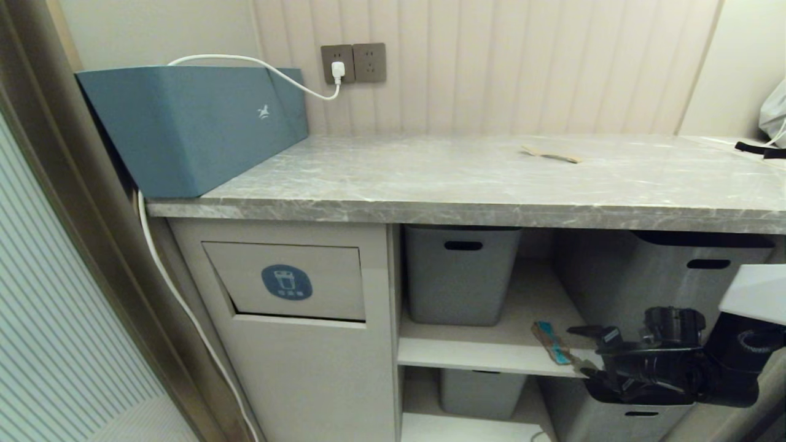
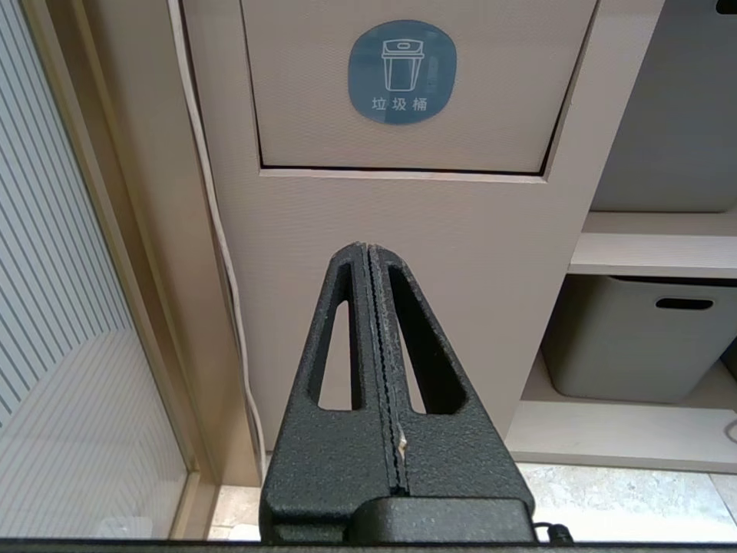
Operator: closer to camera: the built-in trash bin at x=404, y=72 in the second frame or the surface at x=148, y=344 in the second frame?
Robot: built-in trash bin at x=404, y=72 in the second frame
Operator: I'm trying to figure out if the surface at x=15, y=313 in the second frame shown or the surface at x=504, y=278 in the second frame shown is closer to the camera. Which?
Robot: surface at x=15, y=313 in the second frame shown
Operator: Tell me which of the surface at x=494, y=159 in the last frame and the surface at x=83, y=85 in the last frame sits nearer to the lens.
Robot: surface at x=83, y=85 in the last frame
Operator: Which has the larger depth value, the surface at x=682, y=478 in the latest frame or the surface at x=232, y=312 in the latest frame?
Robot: surface at x=682, y=478 in the latest frame
